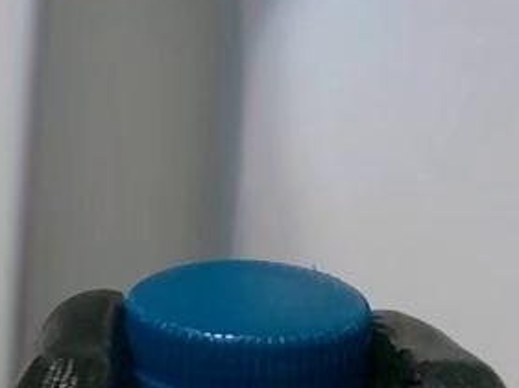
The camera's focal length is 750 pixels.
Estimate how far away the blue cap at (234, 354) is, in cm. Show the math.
True span: about 2.6 cm
Endpoints: (132, 354), (364, 354)
Span in pixels = 364 - 132 = 232 px
Distance = focal length * true span / span in pixels = 750 * 2.6 / 232 = 8.4 cm
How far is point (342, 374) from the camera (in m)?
0.081
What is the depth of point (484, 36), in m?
0.160
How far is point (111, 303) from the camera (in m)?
0.090
